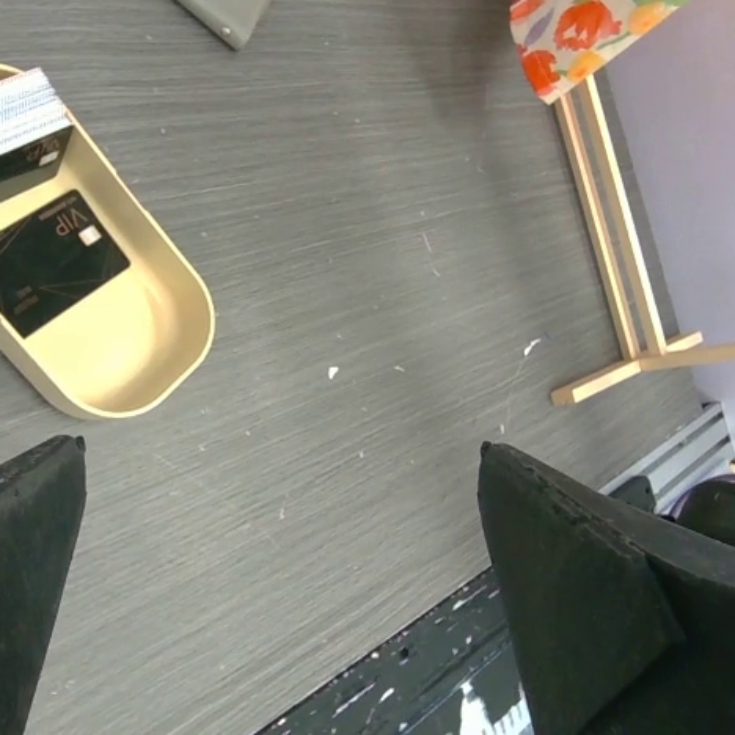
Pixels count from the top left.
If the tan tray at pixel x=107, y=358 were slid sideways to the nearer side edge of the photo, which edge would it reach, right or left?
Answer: left
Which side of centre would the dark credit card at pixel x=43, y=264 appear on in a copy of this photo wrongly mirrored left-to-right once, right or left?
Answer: right
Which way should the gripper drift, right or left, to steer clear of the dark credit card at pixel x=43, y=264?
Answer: right
